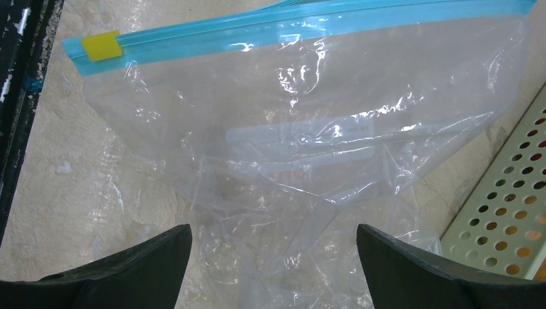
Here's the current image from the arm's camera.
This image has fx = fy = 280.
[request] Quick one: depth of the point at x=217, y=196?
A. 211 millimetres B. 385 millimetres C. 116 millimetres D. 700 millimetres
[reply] A
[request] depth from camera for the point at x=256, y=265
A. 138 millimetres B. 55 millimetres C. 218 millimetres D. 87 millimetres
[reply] C
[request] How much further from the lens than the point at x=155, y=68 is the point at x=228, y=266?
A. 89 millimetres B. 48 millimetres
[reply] A
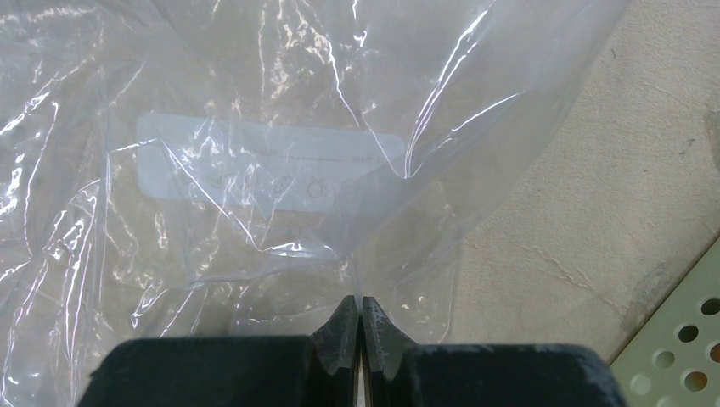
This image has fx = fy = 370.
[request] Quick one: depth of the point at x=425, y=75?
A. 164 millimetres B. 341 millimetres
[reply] A
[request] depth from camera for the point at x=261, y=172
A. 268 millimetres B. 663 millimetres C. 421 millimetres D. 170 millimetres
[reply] D
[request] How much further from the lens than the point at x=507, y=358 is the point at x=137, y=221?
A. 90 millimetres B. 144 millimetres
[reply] B
